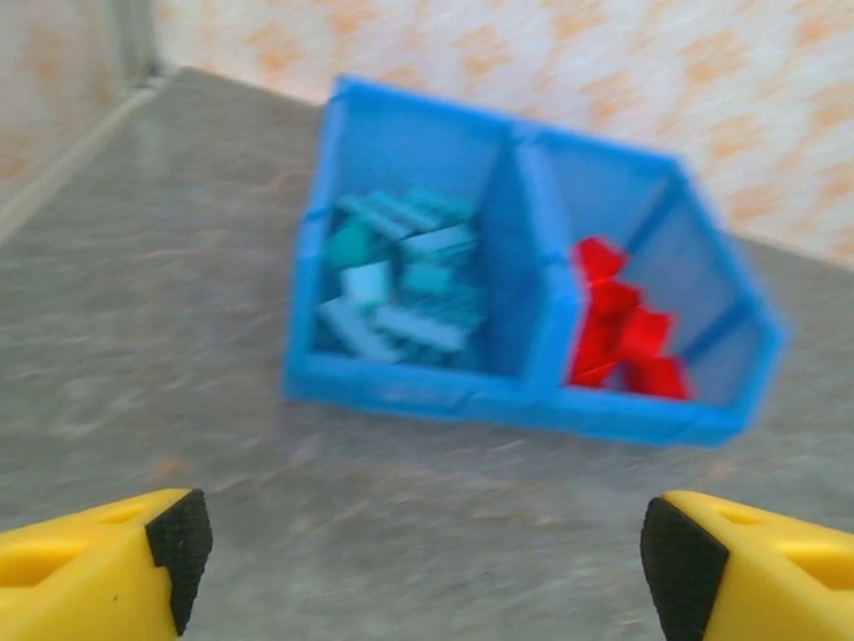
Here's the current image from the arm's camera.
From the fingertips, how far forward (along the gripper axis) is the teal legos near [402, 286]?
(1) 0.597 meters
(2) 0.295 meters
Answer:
(2) 0.295 meters
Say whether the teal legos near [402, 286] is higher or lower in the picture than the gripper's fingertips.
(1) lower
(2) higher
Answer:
(2) higher
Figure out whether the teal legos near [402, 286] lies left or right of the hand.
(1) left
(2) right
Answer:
(1) left
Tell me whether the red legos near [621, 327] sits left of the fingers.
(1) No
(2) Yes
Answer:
(1) No
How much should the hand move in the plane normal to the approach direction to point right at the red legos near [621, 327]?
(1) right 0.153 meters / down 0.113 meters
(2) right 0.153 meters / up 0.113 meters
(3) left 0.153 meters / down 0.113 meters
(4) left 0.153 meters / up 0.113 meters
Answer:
(1) right 0.153 meters / down 0.113 meters
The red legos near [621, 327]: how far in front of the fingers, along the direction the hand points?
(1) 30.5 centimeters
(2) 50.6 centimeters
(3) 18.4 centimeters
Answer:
(1) 30.5 centimeters
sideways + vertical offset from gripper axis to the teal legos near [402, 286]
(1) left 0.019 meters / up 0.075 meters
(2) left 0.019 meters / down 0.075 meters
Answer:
(2) left 0.019 meters / down 0.075 meters
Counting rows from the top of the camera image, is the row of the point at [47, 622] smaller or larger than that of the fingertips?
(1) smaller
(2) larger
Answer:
(2) larger
